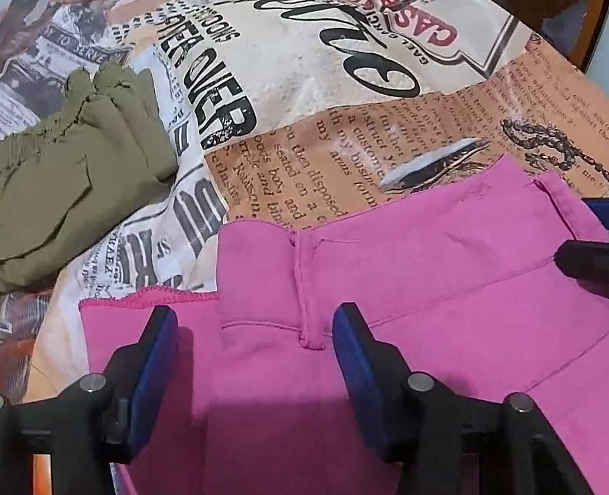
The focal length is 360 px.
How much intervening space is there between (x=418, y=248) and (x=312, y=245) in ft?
0.148

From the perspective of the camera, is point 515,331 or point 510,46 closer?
point 515,331

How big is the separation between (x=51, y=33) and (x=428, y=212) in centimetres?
56.8

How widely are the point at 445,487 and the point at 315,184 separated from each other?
0.620 ft

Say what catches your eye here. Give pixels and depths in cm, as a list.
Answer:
- printed bedspread [310,39]: 25.5 cm

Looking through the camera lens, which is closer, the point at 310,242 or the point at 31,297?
the point at 310,242

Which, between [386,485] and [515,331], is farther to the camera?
[515,331]

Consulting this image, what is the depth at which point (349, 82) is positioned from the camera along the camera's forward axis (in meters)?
0.246

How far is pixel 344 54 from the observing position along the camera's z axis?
0.256 meters

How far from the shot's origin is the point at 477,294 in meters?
0.134

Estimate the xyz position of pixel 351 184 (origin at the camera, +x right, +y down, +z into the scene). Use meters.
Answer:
(0.030, -0.039, 0.220)

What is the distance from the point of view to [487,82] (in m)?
0.287

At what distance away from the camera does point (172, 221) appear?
0.212 meters

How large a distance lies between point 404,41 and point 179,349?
323 millimetres

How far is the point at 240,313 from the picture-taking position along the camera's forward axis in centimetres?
12.0

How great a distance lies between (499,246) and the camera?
148 mm

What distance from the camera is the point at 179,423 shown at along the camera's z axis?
9.8cm

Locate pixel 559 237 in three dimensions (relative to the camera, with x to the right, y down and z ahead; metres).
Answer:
(0.132, -0.002, 0.151)
